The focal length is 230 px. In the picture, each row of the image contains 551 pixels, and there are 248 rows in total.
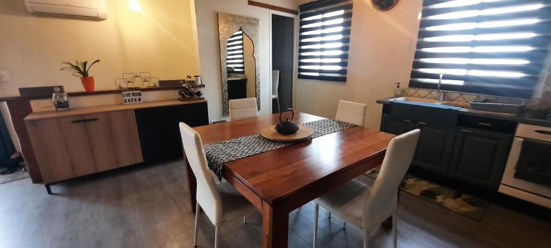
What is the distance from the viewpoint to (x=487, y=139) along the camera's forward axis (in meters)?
2.05

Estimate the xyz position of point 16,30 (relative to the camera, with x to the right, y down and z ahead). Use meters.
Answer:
(-3.36, -1.21, 2.92)

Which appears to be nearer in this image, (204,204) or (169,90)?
(204,204)

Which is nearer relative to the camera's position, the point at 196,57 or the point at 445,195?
the point at 445,195

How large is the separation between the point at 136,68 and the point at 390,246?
432 cm

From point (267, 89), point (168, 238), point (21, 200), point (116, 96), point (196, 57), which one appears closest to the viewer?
point (168, 238)

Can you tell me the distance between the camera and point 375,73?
3283 mm

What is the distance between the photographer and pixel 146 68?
393 centimetres

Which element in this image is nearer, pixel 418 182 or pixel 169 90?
pixel 418 182

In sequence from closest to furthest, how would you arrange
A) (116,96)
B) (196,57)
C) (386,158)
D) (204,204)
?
(386,158)
(204,204)
(116,96)
(196,57)

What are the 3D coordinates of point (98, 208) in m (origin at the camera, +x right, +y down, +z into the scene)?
(-1.63, 0.78, 2.08)

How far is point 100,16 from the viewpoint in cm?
330

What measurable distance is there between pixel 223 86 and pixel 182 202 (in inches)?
74.5

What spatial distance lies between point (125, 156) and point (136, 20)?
238 centimetres

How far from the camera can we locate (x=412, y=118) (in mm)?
2459

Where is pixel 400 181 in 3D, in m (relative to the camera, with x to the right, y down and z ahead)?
(0.75, 0.35, 1.36)

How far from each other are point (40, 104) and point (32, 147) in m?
0.46

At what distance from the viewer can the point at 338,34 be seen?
3.61 m

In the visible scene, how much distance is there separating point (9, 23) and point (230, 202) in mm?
3862

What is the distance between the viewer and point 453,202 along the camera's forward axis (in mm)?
2141

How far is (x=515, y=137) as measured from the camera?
6.29 feet

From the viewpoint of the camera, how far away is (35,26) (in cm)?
304

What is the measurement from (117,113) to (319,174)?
2.43 meters
